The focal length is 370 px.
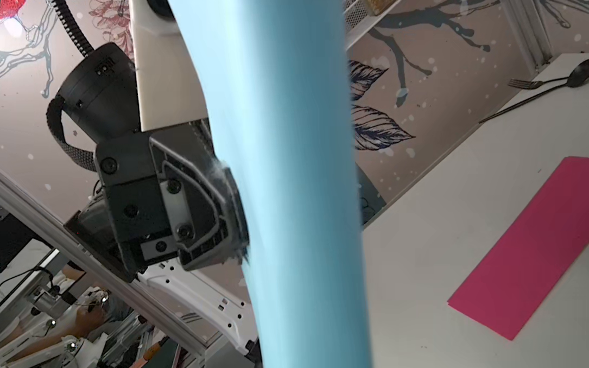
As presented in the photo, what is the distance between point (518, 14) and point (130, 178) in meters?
0.919

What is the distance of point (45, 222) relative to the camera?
700 mm

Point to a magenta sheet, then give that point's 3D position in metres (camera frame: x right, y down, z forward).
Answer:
(546, 245), at (0.347, 0.080, 0.518)

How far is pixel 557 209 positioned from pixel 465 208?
14.1 centimetres

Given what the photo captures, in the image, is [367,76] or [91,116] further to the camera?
[367,76]

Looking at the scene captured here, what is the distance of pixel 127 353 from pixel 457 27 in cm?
134.2

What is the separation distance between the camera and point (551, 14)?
800 millimetres

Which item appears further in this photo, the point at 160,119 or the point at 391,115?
the point at 391,115

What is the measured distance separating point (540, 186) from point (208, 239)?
60.9cm

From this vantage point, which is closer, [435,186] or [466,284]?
[466,284]

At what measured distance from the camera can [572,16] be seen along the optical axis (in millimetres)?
767

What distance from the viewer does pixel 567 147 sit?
621 millimetres

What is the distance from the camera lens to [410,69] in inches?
32.59

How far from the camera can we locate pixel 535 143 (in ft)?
2.206

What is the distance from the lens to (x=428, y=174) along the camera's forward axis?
80.0 centimetres

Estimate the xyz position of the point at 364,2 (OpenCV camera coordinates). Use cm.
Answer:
(12.1, -29.5, 66.6)

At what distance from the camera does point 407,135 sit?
0.867m

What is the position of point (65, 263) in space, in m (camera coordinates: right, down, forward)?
(-0.567, 0.184, 0.871)
